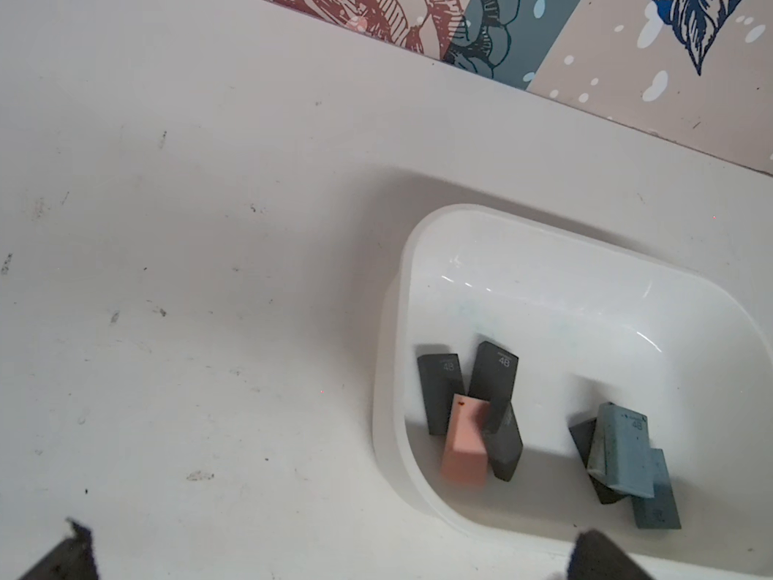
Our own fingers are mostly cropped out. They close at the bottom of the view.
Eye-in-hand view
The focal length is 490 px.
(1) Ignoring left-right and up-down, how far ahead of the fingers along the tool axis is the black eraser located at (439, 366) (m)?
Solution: 0.181 meters more.
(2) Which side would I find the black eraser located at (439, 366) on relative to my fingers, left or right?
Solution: Pretty sure it's right.
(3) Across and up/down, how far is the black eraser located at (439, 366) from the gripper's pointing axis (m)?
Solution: Go 0.068 meters right and 0.093 meters down.
